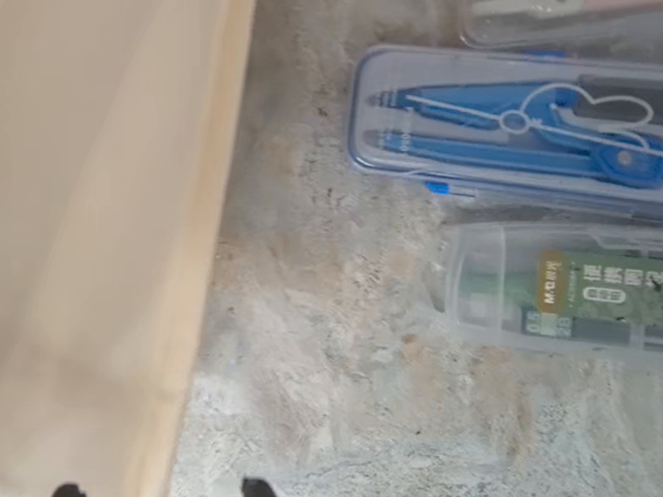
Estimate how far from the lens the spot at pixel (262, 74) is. 26.5 centimeters
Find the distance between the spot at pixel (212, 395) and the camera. 27.1 centimeters
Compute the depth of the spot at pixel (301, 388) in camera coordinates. 27.3 centimeters
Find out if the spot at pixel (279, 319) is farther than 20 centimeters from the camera Yep
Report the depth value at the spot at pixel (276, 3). 26.3 centimeters
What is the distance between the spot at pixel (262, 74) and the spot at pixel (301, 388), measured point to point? 13.1 centimeters
